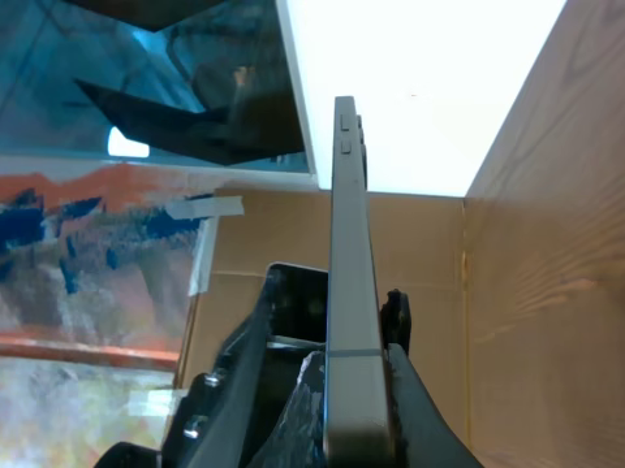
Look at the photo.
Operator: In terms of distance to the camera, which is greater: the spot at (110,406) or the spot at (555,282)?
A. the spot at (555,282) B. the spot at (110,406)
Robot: B.
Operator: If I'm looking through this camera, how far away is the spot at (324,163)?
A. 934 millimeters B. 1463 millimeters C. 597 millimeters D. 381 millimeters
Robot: A.
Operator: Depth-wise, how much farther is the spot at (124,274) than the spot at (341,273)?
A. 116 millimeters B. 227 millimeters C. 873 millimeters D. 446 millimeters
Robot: C.
